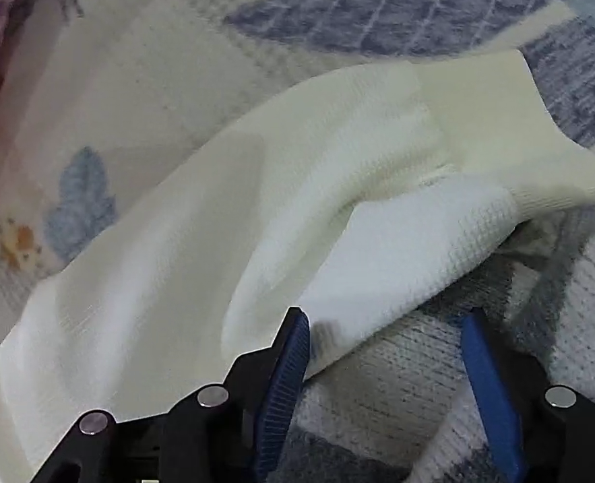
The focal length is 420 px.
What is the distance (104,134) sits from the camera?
19.9 centimetres

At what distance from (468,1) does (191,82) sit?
0.14m

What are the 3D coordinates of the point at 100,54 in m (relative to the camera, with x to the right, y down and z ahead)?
(-0.113, -0.097, 0.193)

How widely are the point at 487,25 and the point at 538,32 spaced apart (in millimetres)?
27

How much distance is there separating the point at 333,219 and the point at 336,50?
0.295ft

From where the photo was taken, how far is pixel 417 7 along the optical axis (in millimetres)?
168

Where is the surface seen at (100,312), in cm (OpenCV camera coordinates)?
(-8.9, 3.2, 17.0)

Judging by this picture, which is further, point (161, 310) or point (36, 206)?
point (36, 206)

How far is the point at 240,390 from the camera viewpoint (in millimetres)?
87

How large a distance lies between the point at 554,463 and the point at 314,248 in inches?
3.90

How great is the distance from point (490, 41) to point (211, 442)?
194 mm

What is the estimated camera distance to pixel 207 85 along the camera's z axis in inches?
7.40

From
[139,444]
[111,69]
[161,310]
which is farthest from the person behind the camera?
[111,69]

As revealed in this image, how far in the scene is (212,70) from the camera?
0.19 m

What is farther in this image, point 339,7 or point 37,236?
point 37,236

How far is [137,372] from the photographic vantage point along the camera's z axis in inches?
6.35

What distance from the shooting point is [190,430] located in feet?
0.24

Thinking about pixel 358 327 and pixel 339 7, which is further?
pixel 339 7

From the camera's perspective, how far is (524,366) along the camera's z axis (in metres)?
0.08

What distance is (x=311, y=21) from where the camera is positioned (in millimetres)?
176

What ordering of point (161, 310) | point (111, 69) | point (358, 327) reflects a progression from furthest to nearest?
point (111, 69)
point (161, 310)
point (358, 327)

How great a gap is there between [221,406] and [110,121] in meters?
0.17

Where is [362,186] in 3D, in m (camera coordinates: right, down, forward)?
(0.021, -0.018, 0.134)
